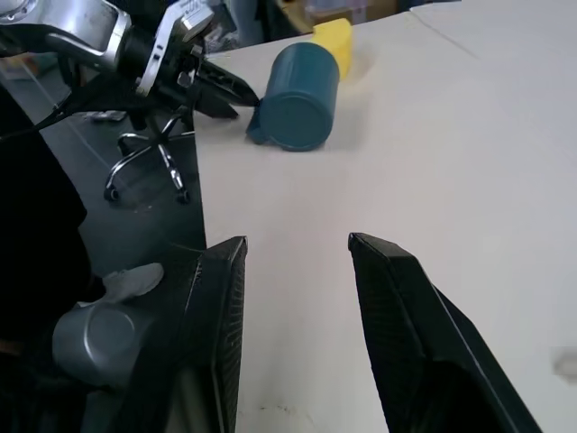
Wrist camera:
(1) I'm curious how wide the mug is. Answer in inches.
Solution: approx. 2.8 inches
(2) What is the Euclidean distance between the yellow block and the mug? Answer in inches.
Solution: approx. 6.9 inches
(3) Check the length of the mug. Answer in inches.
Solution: approx. 4.6 inches
